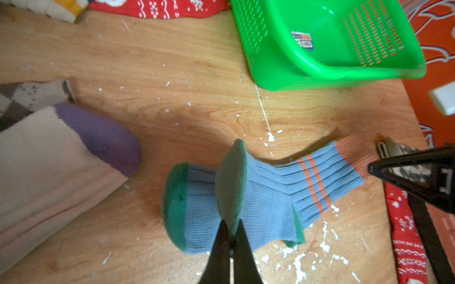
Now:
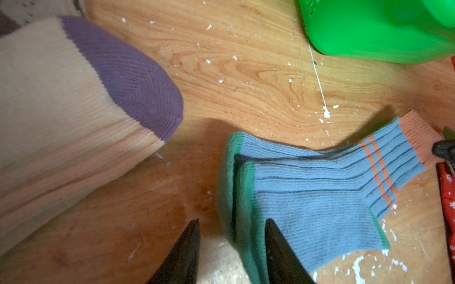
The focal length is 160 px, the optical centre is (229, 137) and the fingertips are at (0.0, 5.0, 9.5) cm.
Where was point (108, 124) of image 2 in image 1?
[88, 168]
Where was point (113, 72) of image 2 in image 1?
[89, 134]
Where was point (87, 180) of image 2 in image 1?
[72, 209]
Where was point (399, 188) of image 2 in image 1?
[333, 198]
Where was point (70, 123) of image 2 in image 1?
[61, 171]
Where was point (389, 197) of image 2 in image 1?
[321, 205]
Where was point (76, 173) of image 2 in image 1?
[64, 205]
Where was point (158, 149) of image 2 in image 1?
[125, 182]
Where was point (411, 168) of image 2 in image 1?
[348, 182]
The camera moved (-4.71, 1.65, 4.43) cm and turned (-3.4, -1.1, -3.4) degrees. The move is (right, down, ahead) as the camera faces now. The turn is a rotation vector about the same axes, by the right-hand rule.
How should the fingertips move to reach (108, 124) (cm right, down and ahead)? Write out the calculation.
Same point in image 1: (88, 168)
Lens distortion: small, but non-square pixels can throw off triangulation
Depth by eye ≈ 9.1 cm
Right of the camera = (x − centre x) × depth / focal length = (108 − 229) × 9.1 / 160 = -6.9 cm
Down from the camera = (y − centre y) × depth / focal length = (124 − 137) × 9.1 / 160 = -0.7 cm
Offset = (right, down, depth) − fingertips = (-6.9, -0.7, 9.1) − (0.0, 5.0, 9.5) = (-6.9, -5.7, -0.4) cm
Would the fingertips close on that exact spot? no
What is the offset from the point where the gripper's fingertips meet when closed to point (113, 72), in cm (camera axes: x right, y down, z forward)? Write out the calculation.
Same point in image 1: (89, 134)
Lens distortion: small, but non-square pixels can throw off triangulation
Depth by eye ≈ 8.8 cm
Right of the camera ≈ -6.4 cm
Down from the camera ≈ -3.3 cm
Offset = (right, down, depth) − fingertips = (-6.4, -3.3, 8.8) − (0.0, 5.0, 9.5) = (-6.4, -8.3, -0.7) cm
Would the fingertips close on that exact spot? no
